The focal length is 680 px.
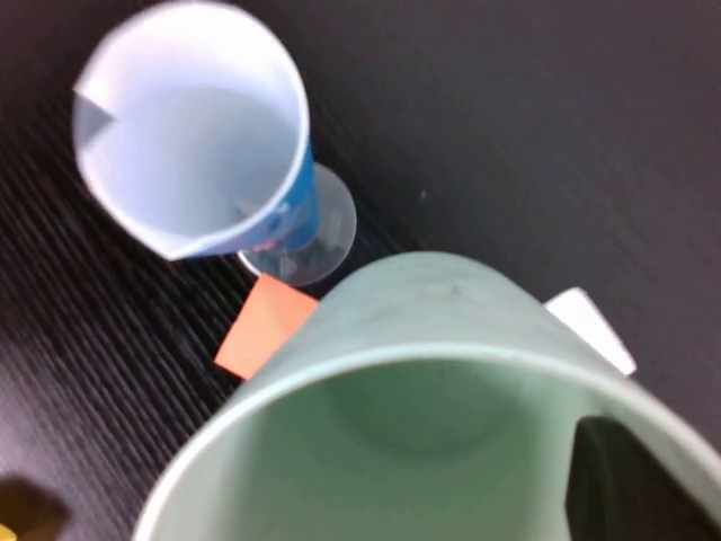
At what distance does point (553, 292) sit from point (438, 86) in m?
0.096

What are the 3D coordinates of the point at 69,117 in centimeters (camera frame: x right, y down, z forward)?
(-12.0, -6.8, 29.2)

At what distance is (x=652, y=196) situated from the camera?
0.265 metres

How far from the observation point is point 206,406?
0.887 ft

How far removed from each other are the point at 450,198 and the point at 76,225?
0.155m

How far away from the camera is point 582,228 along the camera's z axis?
26.6cm

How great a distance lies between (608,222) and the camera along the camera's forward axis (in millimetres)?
265

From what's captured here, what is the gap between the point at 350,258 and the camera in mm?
270

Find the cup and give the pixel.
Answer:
[417,418]

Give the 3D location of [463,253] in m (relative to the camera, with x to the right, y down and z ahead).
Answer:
(0.044, -0.010, 0.268)

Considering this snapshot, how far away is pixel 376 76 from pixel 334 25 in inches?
1.12

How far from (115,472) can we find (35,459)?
0.034 metres

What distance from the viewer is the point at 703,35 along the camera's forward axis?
27.2cm

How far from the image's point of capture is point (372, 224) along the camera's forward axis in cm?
27.3

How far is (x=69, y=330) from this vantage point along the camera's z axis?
282mm
